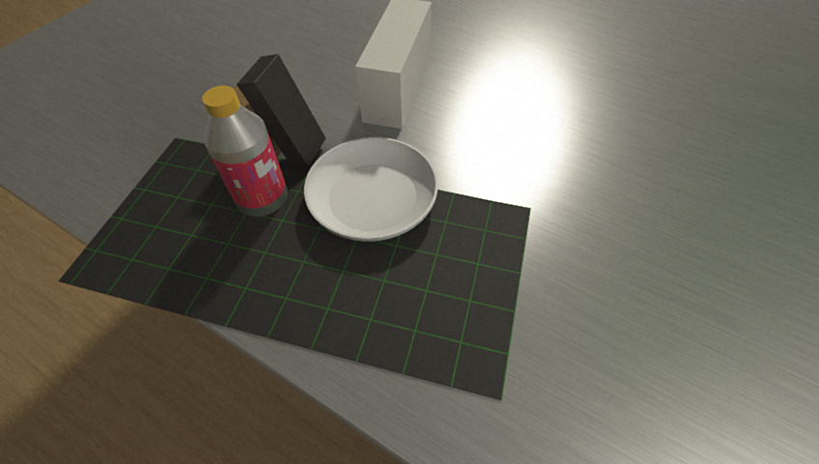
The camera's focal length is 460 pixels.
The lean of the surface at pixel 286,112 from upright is 18°.
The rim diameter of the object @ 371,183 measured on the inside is 14 centimetres.
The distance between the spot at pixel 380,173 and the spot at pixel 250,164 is 16 centimetres.
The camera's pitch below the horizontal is 54°.
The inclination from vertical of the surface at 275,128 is 0°.
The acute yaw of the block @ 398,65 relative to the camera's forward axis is 15°.
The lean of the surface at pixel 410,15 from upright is 90°.
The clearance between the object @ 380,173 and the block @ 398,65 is 5 centimetres.
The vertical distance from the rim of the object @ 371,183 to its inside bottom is 2 centimetres.
